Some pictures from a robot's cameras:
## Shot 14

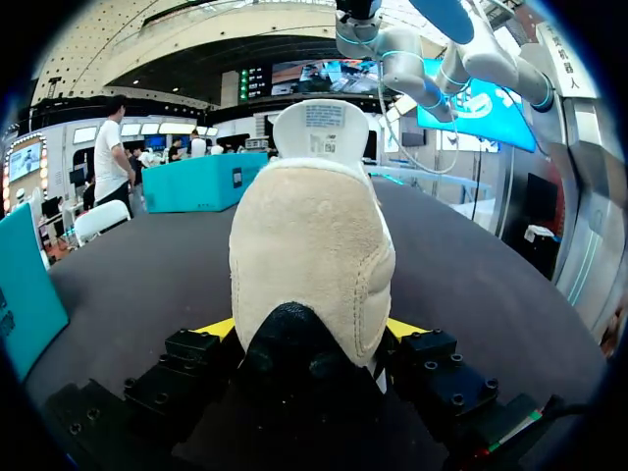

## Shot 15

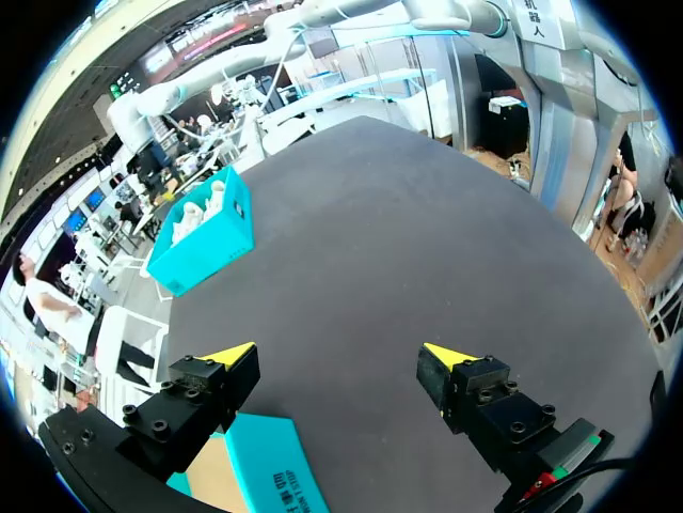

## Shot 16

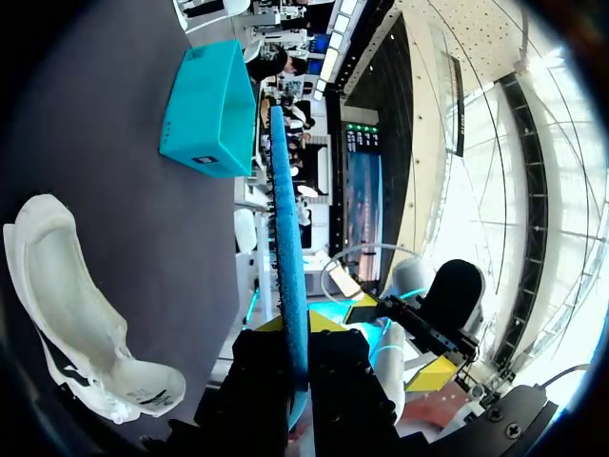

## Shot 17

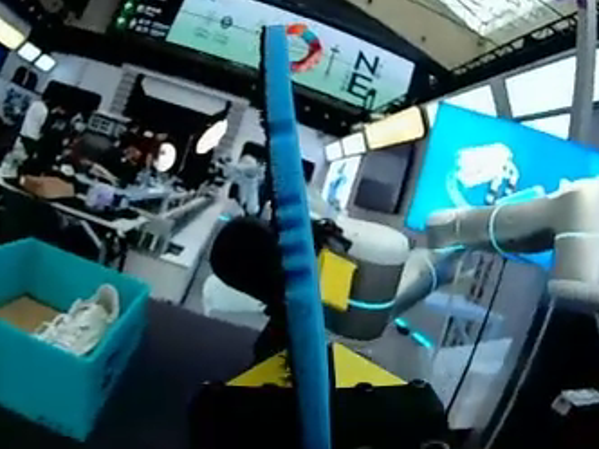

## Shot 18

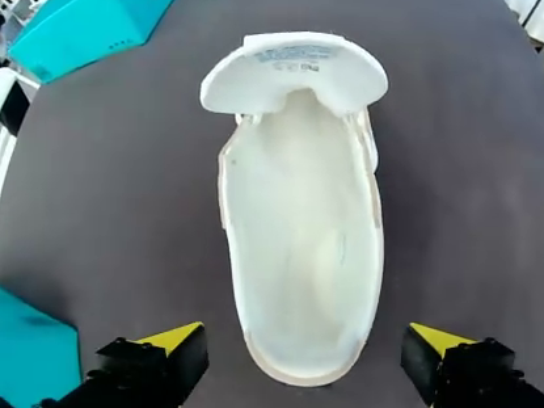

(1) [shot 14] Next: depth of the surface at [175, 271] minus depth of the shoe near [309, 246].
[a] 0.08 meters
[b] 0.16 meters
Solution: [b]
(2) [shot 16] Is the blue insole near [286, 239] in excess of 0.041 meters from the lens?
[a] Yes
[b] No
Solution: [a]
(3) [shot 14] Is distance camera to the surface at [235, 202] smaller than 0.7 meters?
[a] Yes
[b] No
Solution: [a]
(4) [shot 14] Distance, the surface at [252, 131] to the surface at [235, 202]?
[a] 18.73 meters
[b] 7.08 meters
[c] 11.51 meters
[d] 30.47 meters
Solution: [b]
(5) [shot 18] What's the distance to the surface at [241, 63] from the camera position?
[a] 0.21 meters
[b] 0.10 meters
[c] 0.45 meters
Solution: [b]
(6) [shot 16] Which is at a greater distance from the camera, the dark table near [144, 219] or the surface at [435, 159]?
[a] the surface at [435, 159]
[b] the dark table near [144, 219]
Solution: [a]
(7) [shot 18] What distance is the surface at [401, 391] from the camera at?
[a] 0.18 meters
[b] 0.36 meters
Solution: [a]
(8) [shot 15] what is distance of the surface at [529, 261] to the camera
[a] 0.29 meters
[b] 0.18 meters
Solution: [a]
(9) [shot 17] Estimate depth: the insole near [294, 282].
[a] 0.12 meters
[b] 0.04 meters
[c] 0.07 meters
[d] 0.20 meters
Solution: [c]
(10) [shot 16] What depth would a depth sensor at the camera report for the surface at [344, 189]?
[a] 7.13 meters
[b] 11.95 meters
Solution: [a]
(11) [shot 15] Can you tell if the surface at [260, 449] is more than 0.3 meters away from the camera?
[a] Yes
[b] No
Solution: [b]
